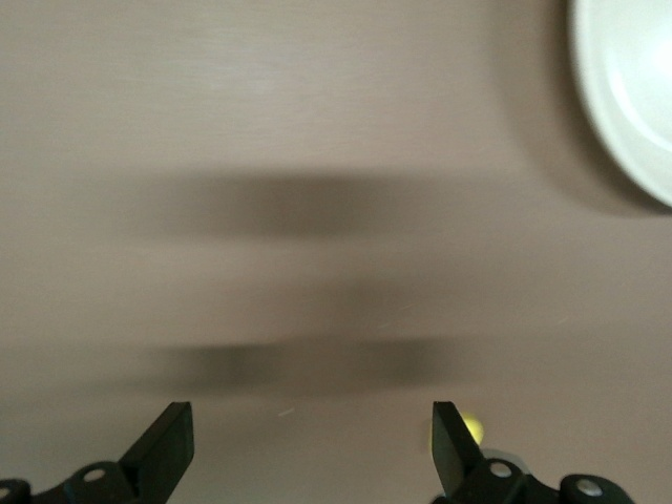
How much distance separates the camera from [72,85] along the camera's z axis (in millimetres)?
161

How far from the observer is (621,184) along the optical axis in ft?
0.67

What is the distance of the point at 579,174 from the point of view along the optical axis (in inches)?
7.84

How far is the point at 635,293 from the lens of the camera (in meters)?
0.22

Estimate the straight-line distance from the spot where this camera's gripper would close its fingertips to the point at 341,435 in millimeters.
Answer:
71

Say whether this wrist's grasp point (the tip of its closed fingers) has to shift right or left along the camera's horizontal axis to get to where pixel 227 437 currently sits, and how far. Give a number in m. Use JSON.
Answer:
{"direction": "left", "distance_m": 0.049}

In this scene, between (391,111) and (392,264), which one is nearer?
(391,111)

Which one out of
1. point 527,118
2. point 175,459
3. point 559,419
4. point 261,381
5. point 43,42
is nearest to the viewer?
point 175,459

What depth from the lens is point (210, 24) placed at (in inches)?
6.34

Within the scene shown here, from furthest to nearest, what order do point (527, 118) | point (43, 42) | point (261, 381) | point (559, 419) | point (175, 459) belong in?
1. point (559, 419)
2. point (261, 381)
3. point (527, 118)
4. point (43, 42)
5. point (175, 459)

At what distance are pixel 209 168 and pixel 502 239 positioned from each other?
5.69 inches

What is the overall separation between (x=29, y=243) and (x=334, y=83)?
0.15 m

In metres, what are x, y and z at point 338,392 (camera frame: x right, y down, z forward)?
(0.000, 0.072, 0.217)

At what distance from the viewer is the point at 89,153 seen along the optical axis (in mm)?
169

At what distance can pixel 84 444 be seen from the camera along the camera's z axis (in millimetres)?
205

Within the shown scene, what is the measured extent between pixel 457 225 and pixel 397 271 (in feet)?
0.12

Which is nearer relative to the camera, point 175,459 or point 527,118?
point 175,459

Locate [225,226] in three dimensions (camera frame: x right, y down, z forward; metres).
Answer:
(-0.052, -0.014, 0.185)

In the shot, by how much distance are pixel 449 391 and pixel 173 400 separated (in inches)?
5.78

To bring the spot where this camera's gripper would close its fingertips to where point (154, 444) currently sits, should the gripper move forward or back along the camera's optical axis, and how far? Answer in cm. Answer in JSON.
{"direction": "back", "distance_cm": 4.4}

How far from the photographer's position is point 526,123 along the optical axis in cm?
18.8

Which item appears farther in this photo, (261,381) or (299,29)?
(261,381)

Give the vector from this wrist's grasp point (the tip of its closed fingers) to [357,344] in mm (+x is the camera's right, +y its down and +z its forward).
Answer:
(20, -17, 46)

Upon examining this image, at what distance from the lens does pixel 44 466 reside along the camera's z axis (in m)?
0.20

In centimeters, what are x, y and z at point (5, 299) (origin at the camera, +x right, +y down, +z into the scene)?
(-14.9, 1.9, 18.1)

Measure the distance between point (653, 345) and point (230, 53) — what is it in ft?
0.90

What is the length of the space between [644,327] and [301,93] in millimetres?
227
